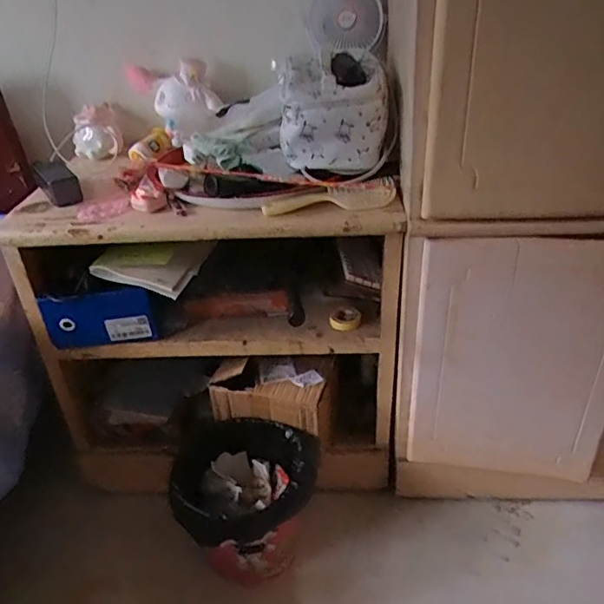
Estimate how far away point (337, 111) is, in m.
0.849
